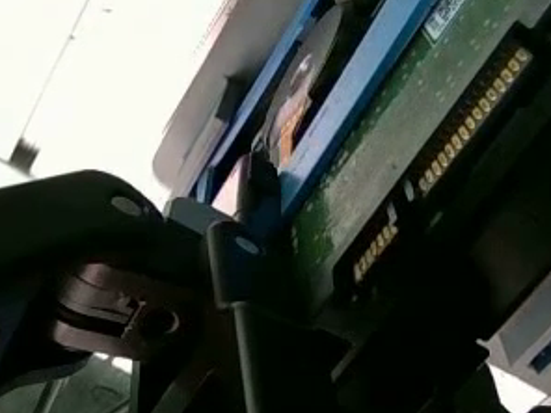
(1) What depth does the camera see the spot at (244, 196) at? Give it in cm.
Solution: 15.7 centimeters
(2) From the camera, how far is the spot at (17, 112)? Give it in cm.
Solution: 27.0 centimeters
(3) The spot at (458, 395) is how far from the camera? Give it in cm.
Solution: 11.7 centimeters
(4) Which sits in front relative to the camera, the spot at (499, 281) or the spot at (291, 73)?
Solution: the spot at (499, 281)
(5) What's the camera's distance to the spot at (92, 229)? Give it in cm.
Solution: 10.3 centimeters
